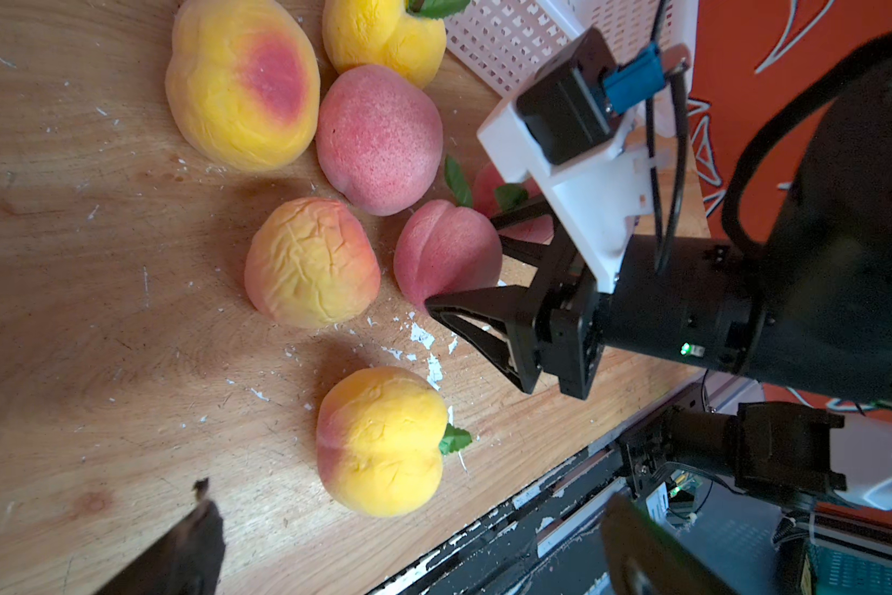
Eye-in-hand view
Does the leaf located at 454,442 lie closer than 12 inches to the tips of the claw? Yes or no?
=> Yes.
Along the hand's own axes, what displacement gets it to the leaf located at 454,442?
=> Right 1.3 inches / down 3.1 inches / forward 4.1 inches.
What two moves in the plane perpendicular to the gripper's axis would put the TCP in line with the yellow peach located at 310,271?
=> Left 1.7 inches / up 1.0 inches.
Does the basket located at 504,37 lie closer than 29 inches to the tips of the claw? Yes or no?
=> Yes.
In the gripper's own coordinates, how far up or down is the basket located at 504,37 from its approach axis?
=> Up 5.5 inches.
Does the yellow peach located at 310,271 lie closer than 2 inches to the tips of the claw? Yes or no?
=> No.
